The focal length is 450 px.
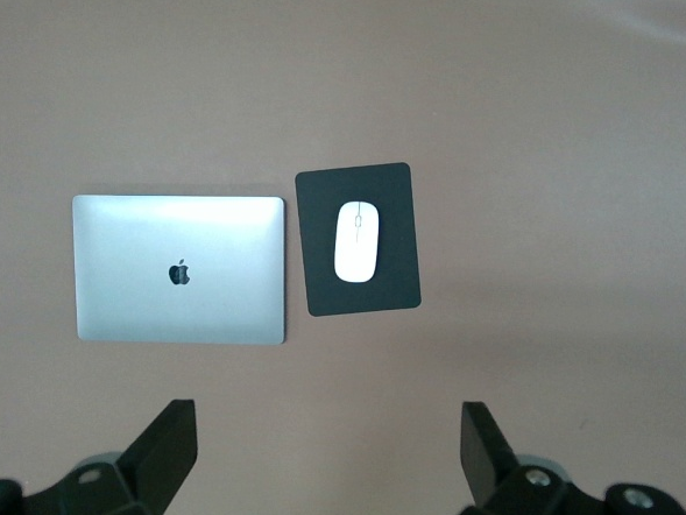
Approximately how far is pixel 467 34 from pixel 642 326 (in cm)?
49.0

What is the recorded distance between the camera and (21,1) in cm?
63.7

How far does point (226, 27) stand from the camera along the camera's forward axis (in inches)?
24.81

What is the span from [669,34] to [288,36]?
1.750 ft

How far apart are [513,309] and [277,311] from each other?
33.9 centimetres

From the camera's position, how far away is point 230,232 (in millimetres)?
638

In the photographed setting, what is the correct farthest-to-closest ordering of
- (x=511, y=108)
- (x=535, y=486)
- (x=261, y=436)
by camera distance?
1. (x=261, y=436)
2. (x=511, y=108)
3. (x=535, y=486)

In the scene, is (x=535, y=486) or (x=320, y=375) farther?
(x=320, y=375)

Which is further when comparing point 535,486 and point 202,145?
point 202,145

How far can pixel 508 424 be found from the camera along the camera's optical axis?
0.659m

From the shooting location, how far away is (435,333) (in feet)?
2.142

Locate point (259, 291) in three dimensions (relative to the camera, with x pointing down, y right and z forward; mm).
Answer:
(49, -119, 647)

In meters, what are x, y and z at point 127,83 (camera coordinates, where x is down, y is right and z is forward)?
(-0.246, -0.304, 0.640)

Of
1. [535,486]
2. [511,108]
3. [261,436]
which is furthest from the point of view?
[261,436]

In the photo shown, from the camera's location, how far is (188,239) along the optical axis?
642 millimetres

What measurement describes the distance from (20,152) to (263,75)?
36.5 centimetres

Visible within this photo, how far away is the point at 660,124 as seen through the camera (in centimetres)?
62.1

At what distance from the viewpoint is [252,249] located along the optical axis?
64.0cm

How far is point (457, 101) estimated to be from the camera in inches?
24.71

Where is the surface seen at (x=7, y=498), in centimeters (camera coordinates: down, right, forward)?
(5.1, -7.1, 9.8)

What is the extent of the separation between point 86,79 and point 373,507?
2.453 ft

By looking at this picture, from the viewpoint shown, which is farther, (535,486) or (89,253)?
(89,253)

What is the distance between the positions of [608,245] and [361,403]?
42.5 cm
